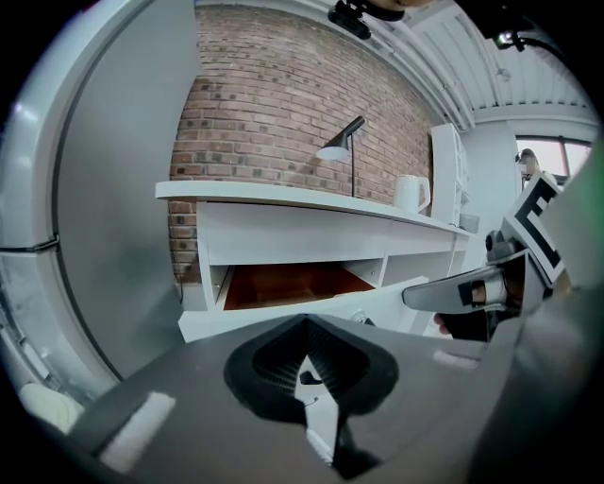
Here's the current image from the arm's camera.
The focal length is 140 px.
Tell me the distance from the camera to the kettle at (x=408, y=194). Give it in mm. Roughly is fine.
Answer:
610
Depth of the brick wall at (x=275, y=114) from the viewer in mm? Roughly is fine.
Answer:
572
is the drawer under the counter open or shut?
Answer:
it's open, and you can see its brown inside.
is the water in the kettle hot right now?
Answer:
can't tell from a photo whether there's any water in it, let alone how hot it is.
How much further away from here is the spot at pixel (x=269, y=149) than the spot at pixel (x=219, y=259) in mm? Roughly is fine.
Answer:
453
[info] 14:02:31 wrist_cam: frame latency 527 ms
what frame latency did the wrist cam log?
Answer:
it logged a frame latency of 527 ms.
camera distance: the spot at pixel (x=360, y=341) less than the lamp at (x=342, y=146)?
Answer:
yes
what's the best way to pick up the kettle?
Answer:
by its handle, keeping it upright
